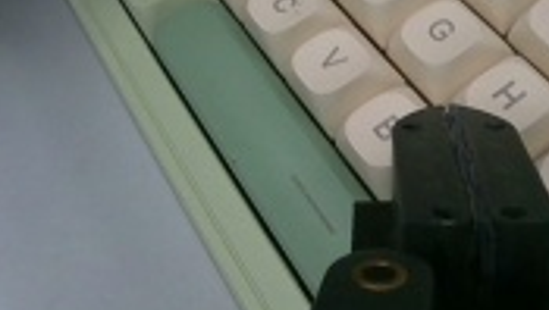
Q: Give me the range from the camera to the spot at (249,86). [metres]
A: Approximately 0.135 m.
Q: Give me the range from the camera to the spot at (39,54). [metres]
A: Approximately 0.196 m.
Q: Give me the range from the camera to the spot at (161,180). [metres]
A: Approximately 0.164 m.
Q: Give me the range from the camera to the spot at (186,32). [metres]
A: Approximately 0.147 m.
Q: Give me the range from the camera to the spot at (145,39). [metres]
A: Approximately 0.157 m.
